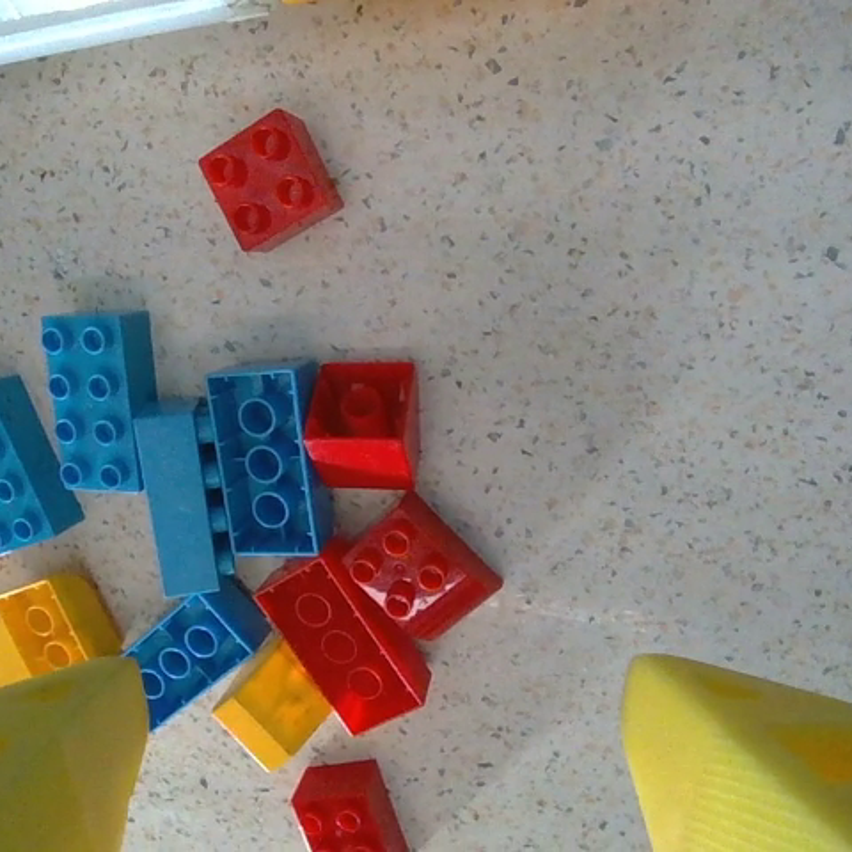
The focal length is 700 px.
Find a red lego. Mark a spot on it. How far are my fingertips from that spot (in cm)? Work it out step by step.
Where the fingertips would meet: at (382, 691), depth ≈ 9.3 cm
Red lego: at (272, 187), depth ≈ 20.7 cm
Forward = object depth − fingertip depth = 20.7 − 9.3 = 11.4 cm
Right of the fingertips ≈ -3.1 cm
Down from the fingertips ≈ -10.8 cm
Distance = √(forward² + right² + down²) = √(11.4² + (-3.1)² + (-10.8)²) = 16.0 cm
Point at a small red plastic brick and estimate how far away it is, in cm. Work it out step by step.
Position in the image: (343, 808)
Opposite edges: (291, 805), (391, 805)
Span in the image = 391 − 291 = 100 px
Physical span ≈ 3.9 cm
Depth = focal length × physical span / span in the image = 700 × 3.9 / 100 = 27.3 cm
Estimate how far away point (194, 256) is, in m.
0.242
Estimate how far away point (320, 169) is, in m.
0.215
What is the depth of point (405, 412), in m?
0.216
